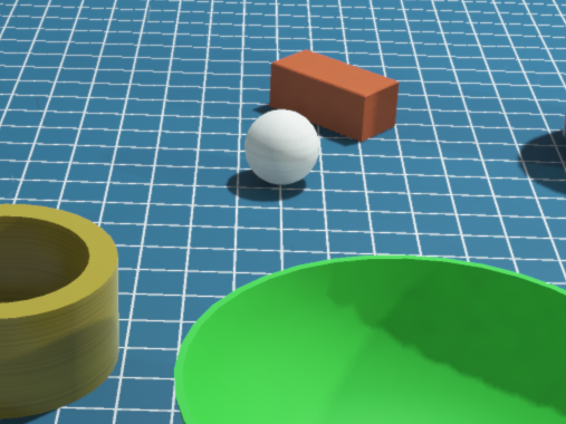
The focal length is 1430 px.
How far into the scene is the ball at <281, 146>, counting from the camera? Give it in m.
Approximately 0.765 metres.
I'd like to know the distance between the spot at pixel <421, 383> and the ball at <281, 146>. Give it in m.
Approximately 0.210 metres.
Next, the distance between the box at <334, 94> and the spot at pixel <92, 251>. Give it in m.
Approximately 0.271 metres.
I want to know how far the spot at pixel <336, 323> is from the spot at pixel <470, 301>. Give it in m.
Approximately 0.056 metres.
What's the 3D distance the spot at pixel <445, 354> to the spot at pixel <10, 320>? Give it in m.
Approximately 0.179 metres.
